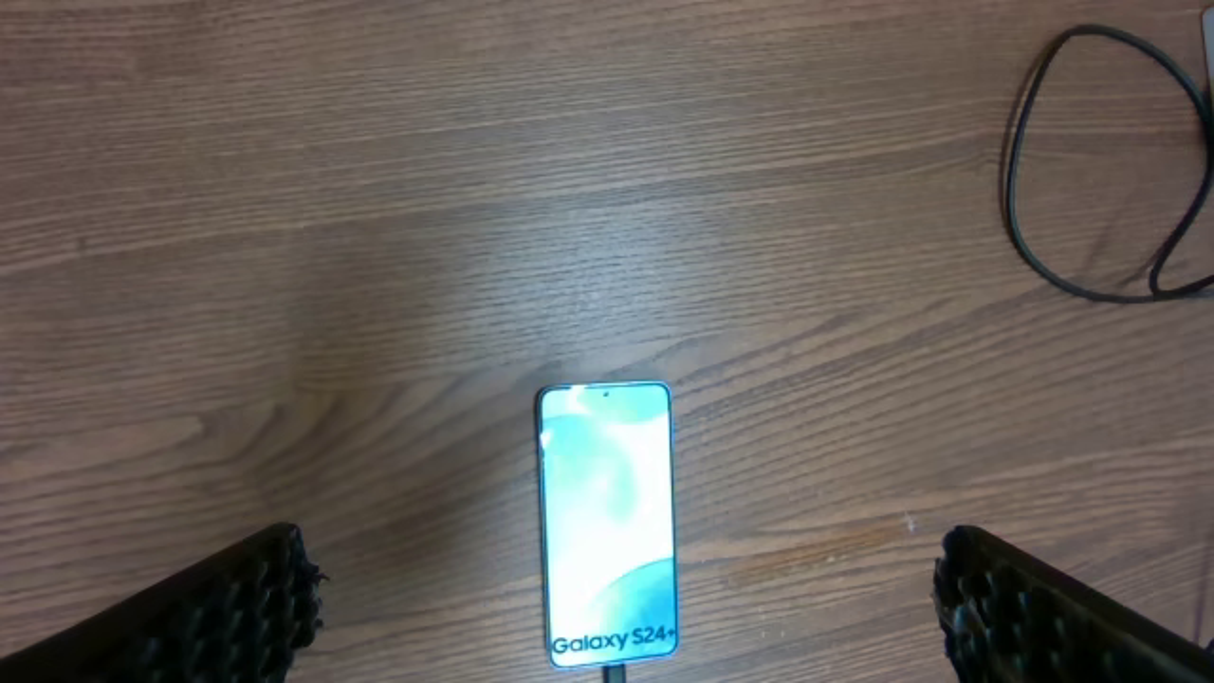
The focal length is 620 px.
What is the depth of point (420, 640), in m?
0.333
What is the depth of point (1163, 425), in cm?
42.8
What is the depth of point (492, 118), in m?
0.340
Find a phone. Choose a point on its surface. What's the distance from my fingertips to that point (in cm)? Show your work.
Where the fingertips would meet: pixel (602, 561), depth ~ 9.5 cm
Phone: pixel (604, 425), depth ~ 34.2 cm
Forward = object depth - fingertip depth = 34.2 - 9.5 = 24.7 cm
Right of the fingertips ~ -0.2 cm
Down from the fingertips ~ 1.2 cm
Distance = sqrt(forward**2 + right**2 + down**2) = sqrt(24.7**2 + (-0.2)**2 + 1.2**2) = 24.7 cm
